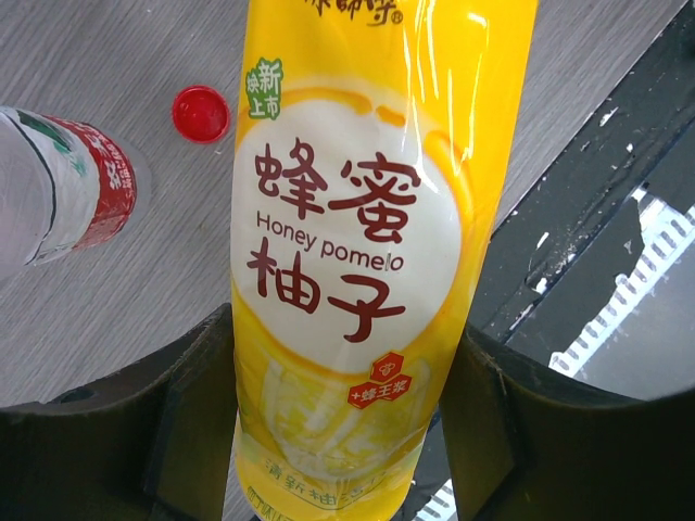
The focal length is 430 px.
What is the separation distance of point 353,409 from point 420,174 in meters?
0.055

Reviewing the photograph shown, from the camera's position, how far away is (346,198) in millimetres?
76

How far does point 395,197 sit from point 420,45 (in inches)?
0.97

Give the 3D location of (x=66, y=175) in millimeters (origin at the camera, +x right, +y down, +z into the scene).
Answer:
(-97, -30, 145)

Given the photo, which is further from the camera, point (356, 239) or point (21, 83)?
point (21, 83)

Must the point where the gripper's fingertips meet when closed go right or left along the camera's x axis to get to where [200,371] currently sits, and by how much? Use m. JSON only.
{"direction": "left", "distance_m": 0.030}

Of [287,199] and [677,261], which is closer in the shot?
[287,199]

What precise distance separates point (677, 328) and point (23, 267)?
0.415m

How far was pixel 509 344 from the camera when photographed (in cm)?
31.0

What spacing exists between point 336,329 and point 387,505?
0.245 ft

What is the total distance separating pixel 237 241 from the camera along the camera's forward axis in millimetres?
93

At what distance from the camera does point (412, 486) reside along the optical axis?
1.047ft

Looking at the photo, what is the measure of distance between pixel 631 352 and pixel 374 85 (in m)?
0.352

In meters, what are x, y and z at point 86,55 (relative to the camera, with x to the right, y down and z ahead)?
(-0.148, -0.117, 0.239)

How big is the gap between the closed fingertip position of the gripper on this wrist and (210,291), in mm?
151

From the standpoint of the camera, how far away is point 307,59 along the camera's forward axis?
0.070 meters

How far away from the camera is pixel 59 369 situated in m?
0.270

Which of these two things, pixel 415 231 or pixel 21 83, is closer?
pixel 415 231

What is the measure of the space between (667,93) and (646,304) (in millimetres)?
152

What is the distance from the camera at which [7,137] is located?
0.124 metres

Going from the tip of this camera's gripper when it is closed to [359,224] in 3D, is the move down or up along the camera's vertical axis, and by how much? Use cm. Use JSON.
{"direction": "up", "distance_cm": 2.5}

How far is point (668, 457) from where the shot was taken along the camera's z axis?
44mm

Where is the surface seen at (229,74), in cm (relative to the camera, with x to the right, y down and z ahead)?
(-7.0, -11.2, 25.1)

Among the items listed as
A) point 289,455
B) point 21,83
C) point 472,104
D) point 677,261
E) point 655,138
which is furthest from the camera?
point 677,261

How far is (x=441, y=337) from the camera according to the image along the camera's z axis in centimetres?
9.5

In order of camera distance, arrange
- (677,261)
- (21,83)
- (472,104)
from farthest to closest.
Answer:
1. (677,261)
2. (21,83)
3. (472,104)

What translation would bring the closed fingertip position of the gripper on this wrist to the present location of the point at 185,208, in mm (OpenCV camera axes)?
(-97, -51, 113)
